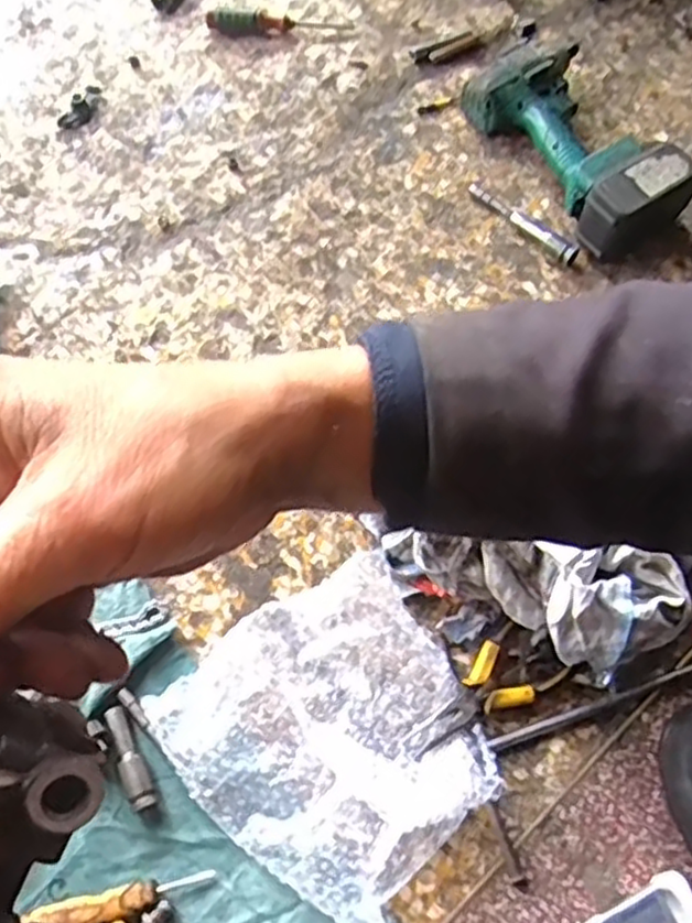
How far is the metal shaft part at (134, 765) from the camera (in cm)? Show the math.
Edges: (110, 706), (150, 812)
Real size ≈ 8.6 cm
Size in pixels = √((150 - 110)² + (812 - 706)²) = 113 px
Focal length ≈ 780 px
Distance = focal length × real size / size in pixels = 780 × 8.6 / 113 = 59.4 cm
